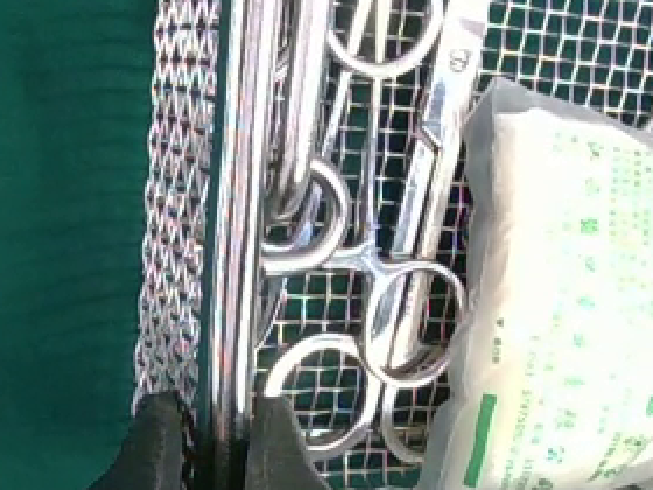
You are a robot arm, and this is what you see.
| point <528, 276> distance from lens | 0.189 meters. |
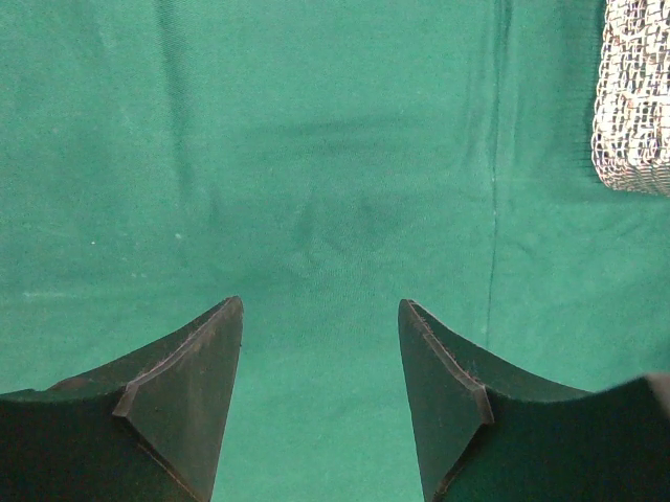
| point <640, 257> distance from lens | 0.281 meters. |
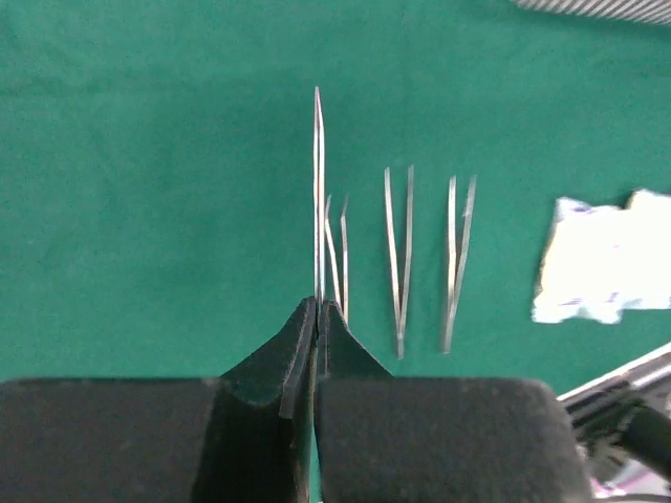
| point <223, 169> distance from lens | 0.208 meters. |
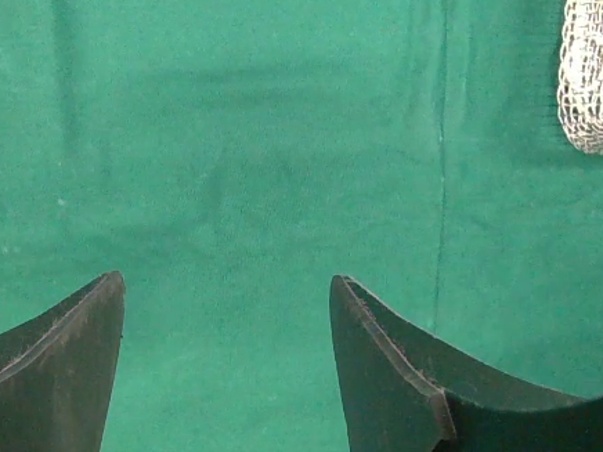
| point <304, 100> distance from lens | 0.251 meters. |
